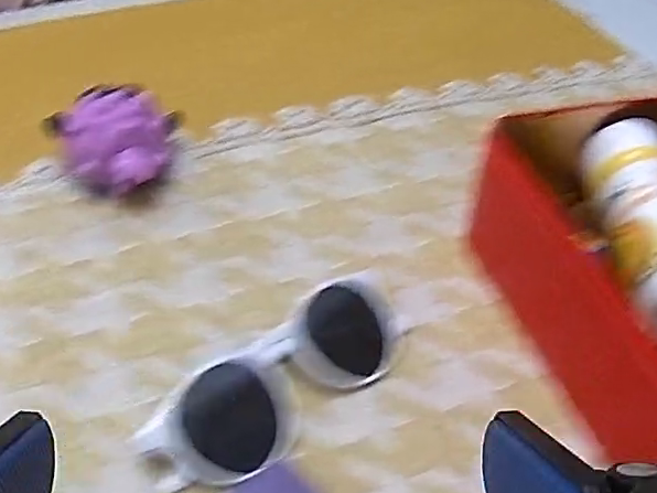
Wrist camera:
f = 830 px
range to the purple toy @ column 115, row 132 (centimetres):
37.4
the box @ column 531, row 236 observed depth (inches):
12.4
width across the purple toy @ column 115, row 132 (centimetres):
5.4
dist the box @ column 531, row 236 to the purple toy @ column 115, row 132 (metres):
0.190
